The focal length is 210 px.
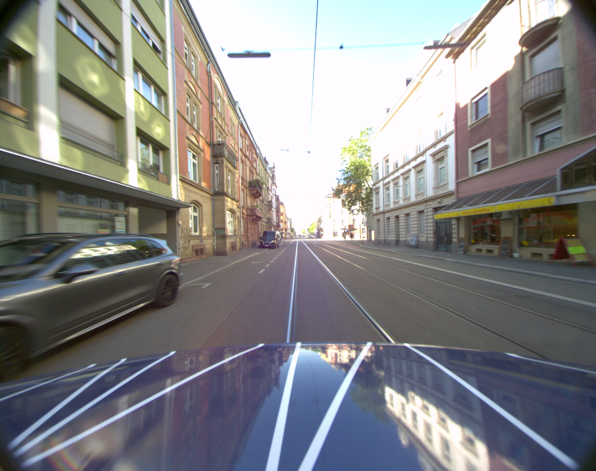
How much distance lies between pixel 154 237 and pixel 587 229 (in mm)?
19451

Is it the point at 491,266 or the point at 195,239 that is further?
the point at 195,239

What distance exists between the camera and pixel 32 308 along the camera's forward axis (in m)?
2.44

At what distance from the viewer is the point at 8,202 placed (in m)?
5.01

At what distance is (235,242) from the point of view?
19200 millimetres

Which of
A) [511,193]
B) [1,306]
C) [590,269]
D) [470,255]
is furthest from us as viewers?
[470,255]

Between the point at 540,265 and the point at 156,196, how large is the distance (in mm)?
17496

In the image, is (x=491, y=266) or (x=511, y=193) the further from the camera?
(x=511, y=193)

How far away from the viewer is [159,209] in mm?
10355

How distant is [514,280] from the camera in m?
7.06

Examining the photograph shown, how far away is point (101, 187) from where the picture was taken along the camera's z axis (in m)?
6.46

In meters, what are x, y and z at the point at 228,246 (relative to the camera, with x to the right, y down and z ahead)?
(-5.86, 0.73, 17.45)

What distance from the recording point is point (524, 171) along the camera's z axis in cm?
1014

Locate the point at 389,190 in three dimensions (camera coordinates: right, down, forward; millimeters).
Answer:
(10827, -5696, 25020)

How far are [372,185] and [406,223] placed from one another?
10361 millimetres

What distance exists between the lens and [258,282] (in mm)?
7728

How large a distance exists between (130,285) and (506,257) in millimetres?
15706

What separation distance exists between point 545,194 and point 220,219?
18.3m

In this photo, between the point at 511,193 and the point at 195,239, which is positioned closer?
the point at 511,193

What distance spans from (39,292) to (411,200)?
2303cm

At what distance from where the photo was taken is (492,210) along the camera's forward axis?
33.3ft

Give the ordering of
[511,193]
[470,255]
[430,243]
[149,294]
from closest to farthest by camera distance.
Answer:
[149,294]
[511,193]
[470,255]
[430,243]

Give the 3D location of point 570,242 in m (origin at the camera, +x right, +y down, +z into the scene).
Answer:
(10.51, 0.16, 8.12)
